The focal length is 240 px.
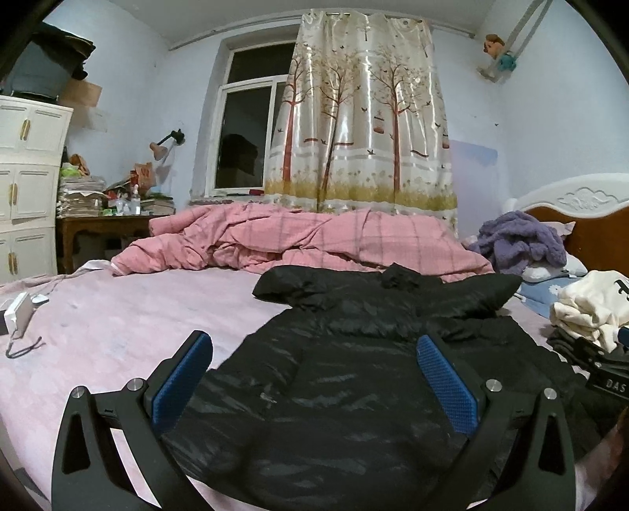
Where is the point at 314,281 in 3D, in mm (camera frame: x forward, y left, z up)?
(568, -3, -45)

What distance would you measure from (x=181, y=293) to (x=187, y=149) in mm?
1487

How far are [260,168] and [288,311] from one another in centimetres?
143.5

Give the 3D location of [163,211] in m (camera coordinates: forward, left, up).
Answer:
(1.484, 1.084, 0.372)

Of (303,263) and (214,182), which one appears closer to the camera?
(303,263)

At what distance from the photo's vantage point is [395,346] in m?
0.34

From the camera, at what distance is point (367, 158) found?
4.014ft

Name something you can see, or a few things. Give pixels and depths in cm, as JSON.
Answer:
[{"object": "black puffer jacket", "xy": [353, 373], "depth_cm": 27.7}, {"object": "pink bed sheet", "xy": [118, 326], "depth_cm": 33.7}, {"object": "pink plaid duvet", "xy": [298, 244], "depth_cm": 82.2}]

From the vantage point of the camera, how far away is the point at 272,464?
0.13 metres

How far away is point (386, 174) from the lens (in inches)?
49.68

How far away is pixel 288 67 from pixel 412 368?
7.019 feet

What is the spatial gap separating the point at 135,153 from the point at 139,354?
2.11m

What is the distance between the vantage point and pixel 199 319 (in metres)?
0.44

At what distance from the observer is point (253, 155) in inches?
64.40

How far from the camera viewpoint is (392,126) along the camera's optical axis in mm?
1226

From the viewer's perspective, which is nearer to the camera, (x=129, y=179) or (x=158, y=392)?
(x=158, y=392)

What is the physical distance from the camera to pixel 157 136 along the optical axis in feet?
5.08

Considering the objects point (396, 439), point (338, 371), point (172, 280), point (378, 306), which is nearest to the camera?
point (396, 439)
